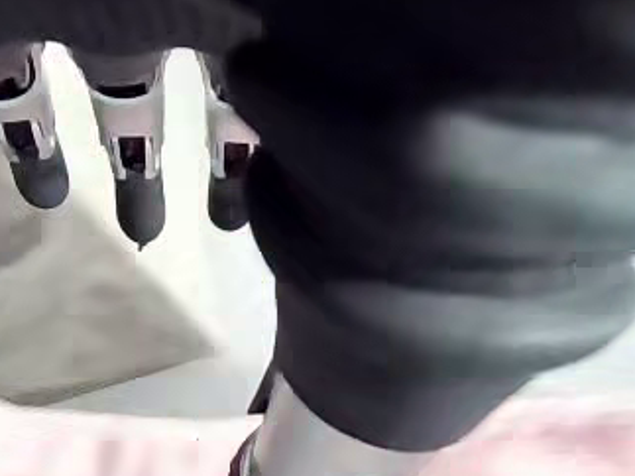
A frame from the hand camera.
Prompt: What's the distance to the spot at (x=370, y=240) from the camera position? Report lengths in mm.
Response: 66 mm.

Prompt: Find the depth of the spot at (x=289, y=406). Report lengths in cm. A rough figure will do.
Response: 10 cm.

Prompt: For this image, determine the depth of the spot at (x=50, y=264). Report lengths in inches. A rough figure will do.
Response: 11 in.

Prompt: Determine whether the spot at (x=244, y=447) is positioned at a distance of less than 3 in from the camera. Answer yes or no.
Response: No.

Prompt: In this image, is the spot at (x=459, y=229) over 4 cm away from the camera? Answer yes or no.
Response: Yes.

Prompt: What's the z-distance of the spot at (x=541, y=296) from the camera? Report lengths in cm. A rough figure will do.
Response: 7 cm.

